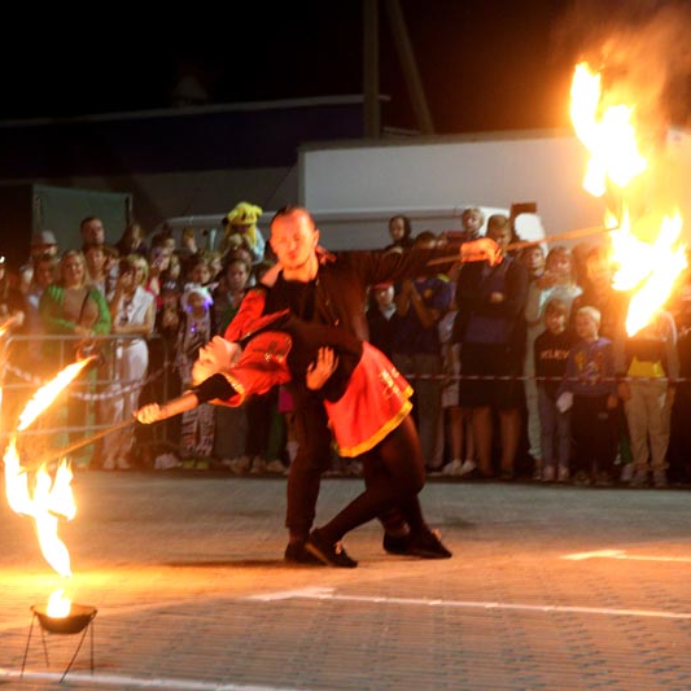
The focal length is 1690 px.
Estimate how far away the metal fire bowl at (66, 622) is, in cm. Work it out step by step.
Opposite edges: (32, 616), (97, 613)
True span: about 24.5 cm
Apparent span = sqrt((97 - 32)^2 + (616 - 613)^2) = 65 px
Depth = focal length * true span / apparent span = 1690 * 24.5 / 65 = 637.0 cm
